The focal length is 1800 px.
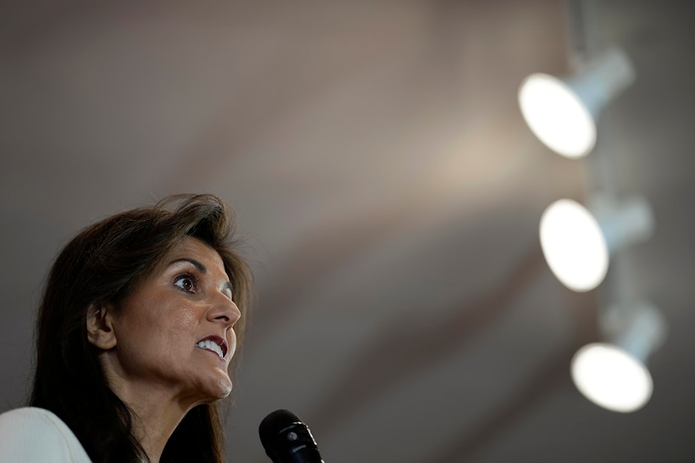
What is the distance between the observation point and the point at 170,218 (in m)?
3.16

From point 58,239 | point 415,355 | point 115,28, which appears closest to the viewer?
point 115,28

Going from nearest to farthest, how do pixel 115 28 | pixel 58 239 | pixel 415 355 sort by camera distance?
1. pixel 115 28
2. pixel 58 239
3. pixel 415 355

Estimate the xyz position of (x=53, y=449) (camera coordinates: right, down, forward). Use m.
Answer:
(-0.36, 0.27, 2.23)

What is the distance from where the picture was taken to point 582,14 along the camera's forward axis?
4715 millimetres

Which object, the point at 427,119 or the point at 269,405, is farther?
the point at 269,405

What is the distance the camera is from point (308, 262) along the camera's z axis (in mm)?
5996

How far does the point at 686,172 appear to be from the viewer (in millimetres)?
5625

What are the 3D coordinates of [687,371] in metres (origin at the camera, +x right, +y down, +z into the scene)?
(1.31, 0.54, 6.91)

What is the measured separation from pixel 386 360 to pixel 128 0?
8.58 ft

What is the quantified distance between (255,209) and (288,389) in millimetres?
1453

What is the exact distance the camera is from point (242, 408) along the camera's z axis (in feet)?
23.2

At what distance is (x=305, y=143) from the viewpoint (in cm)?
528

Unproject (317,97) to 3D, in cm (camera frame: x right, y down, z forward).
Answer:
(-8, -38, 503)

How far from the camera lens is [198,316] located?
2898mm

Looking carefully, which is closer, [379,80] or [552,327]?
[379,80]

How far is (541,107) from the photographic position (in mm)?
4328

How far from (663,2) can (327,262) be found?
168 centimetres

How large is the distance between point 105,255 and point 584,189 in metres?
2.89

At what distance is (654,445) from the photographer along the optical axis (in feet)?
25.3

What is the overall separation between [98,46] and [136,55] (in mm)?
111

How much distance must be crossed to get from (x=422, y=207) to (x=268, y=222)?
1.62ft

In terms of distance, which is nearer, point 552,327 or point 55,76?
point 55,76
